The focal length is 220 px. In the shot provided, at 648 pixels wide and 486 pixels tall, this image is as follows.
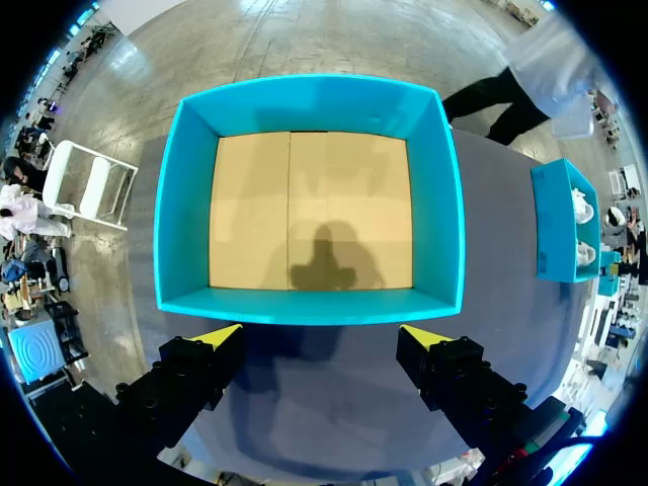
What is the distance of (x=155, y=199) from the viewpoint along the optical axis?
1.134 ft

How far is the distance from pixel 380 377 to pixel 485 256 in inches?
12.67

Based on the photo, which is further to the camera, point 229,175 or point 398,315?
point 229,175

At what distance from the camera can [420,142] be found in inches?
11.26

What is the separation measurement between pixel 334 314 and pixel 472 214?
34.3cm

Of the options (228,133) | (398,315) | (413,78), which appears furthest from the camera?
(413,78)

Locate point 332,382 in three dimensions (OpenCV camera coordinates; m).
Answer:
(0.019, 0.252, 0.346)

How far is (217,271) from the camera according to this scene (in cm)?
34.4

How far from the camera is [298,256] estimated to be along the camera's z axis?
34.4cm

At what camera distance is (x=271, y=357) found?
1.133 ft

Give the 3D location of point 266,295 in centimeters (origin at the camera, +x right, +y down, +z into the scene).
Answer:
(-8.2, 7.0, 30.6)

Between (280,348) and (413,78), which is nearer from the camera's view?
(280,348)

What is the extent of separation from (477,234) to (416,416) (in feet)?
1.408

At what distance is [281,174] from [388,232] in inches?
7.99

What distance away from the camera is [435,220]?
26.4 centimetres

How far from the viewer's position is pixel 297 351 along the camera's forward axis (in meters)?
0.346

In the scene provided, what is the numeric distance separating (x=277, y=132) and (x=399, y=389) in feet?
1.807

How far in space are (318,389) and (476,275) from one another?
15.07 inches

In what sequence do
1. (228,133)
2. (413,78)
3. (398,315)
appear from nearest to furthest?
(398,315) < (228,133) < (413,78)

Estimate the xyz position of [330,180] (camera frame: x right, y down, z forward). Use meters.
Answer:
(0.014, -0.112, 0.344)

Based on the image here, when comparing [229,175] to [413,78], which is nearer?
[229,175]

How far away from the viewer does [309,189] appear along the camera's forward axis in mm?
344

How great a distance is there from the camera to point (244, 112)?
276 mm
